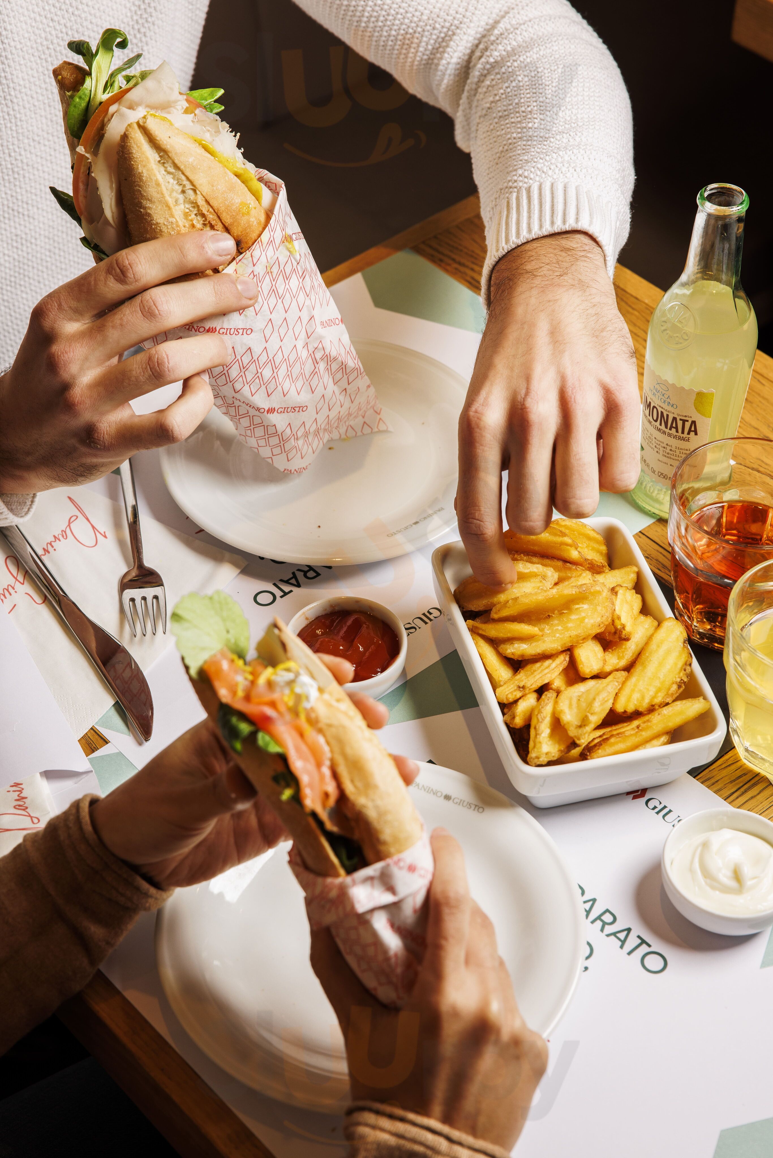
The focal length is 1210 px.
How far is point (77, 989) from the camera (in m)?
0.569
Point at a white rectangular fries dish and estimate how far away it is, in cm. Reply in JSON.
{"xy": [609, 767], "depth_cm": 59.5}
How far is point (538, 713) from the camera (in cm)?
61.3
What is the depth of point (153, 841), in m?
0.559
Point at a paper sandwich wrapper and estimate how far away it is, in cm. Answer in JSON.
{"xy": [286, 352], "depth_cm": 74.2}
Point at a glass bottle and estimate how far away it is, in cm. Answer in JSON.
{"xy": [698, 349], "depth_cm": 68.4}
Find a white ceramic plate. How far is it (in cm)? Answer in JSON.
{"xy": [277, 980], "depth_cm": 57.5}
